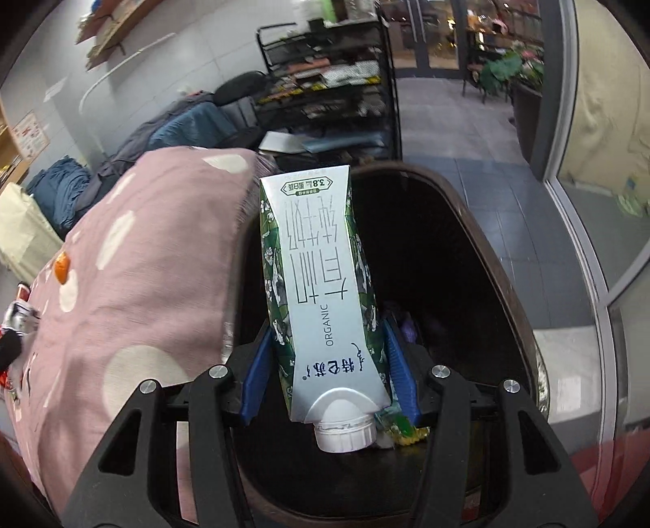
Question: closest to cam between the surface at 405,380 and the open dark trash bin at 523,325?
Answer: The surface at 405,380

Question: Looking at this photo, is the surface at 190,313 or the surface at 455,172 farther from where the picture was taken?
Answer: The surface at 455,172

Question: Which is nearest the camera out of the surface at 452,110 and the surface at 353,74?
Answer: The surface at 353,74

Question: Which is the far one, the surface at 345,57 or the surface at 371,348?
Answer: The surface at 345,57

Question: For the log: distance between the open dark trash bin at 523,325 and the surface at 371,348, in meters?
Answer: 0.11 meters

